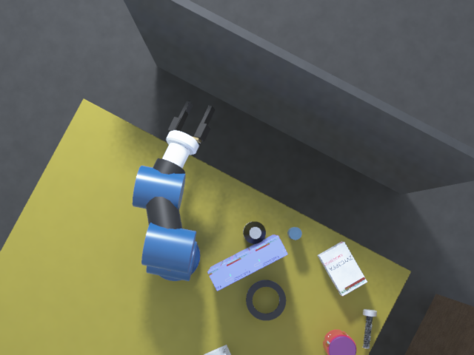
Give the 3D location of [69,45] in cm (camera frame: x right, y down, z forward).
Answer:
(-64.9, -51.2, 326.0)

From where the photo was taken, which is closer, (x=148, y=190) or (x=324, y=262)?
(x=148, y=190)

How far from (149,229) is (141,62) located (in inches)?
53.53

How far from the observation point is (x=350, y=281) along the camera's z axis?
2.294 meters

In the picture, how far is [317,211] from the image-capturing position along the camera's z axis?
322.3 centimetres

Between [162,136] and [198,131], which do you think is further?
[162,136]

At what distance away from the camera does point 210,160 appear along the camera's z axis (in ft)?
10.612

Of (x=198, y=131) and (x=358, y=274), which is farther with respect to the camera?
(x=358, y=274)

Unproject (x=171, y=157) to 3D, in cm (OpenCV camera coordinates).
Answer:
(-16.6, -5.1, 212.9)

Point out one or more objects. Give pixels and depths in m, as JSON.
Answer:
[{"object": "box", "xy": [246, 262], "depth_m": 2.081}]

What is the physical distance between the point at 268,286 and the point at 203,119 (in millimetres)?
511

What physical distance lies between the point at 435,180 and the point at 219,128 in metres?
0.992

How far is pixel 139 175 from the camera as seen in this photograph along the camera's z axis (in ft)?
6.847

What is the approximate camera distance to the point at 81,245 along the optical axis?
2362 millimetres

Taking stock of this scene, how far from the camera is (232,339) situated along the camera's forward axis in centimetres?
234.7

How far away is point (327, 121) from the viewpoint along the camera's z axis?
8.238 ft

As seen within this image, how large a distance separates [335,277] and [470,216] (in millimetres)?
1125

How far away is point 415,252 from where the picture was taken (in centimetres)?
321.4
